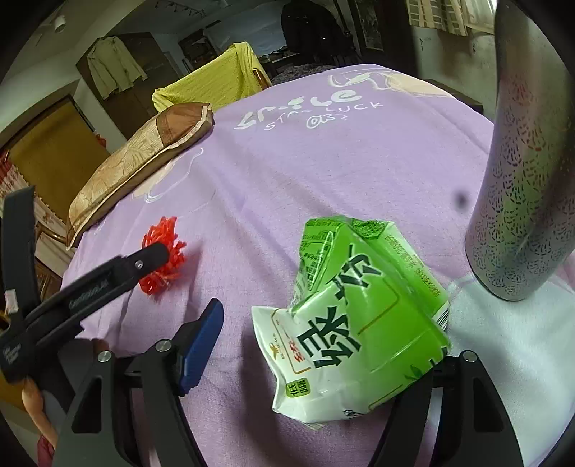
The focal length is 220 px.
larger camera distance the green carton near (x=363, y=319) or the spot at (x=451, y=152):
the spot at (x=451, y=152)
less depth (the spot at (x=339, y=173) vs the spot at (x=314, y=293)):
the spot at (x=314, y=293)
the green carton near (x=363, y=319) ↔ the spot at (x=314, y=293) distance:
2 centimetres
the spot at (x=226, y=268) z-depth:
16 centimetres
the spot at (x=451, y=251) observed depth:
11 centimetres
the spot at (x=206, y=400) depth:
11 centimetres
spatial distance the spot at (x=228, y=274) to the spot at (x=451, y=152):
22 centimetres
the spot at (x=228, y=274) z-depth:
16 centimetres
